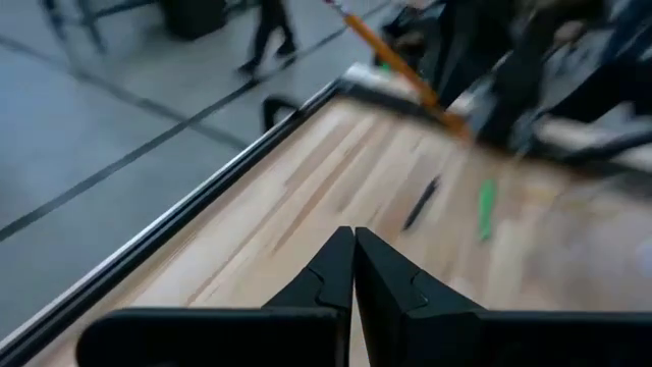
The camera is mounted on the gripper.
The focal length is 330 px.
is the point at [220, 242] behind the point at [36, 204] depth-wise
Nope

How far is the point at [36, 204] away from the point at [122, 23]? (Unit: millimetres) Number only.
2683

How far does the camera sit from the point at [122, 23]? (Unit: millimetres) Number only.
3515

